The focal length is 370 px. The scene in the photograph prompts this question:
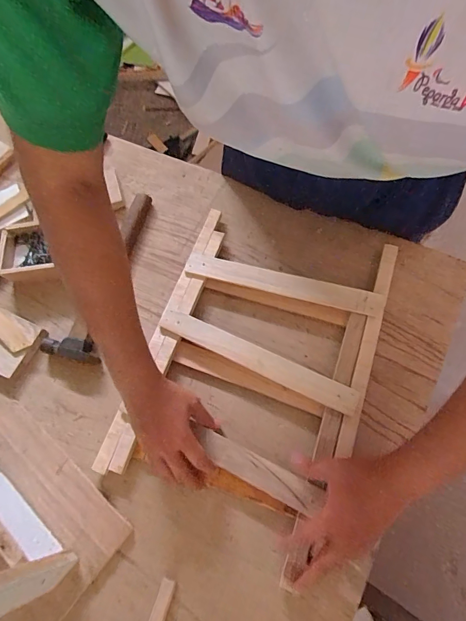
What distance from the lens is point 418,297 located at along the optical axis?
561 millimetres

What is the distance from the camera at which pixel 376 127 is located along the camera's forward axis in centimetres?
29.6

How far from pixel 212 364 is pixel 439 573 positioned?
2.432 ft

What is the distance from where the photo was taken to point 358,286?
0.594m

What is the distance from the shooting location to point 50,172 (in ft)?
1.161

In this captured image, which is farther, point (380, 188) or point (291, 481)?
point (380, 188)

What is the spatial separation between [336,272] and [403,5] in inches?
17.19

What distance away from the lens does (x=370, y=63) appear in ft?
0.737

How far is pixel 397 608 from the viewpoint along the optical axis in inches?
32.64

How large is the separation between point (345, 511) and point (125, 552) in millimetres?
275

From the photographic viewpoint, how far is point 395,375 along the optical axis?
0.522 meters

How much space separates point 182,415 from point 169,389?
0.036m

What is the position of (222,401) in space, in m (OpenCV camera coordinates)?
(-0.015, 0.129, 0.530)

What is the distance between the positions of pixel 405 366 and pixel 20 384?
56.8 centimetres

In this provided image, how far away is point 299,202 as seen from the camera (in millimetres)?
642

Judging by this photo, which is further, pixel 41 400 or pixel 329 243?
pixel 329 243

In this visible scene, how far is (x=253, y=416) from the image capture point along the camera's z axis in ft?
1.691

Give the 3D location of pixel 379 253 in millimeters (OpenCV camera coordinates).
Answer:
(232, -90, 589)

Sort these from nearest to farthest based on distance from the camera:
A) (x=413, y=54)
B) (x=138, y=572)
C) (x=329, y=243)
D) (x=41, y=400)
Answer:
(x=413, y=54) < (x=138, y=572) < (x=41, y=400) < (x=329, y=243)

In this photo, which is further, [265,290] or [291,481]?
[265,290]

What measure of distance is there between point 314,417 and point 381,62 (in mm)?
395

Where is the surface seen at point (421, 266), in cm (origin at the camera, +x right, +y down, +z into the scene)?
(28.8, -6.7, 57.1)

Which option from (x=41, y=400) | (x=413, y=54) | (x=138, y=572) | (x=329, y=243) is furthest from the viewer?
(x=329, y=243)
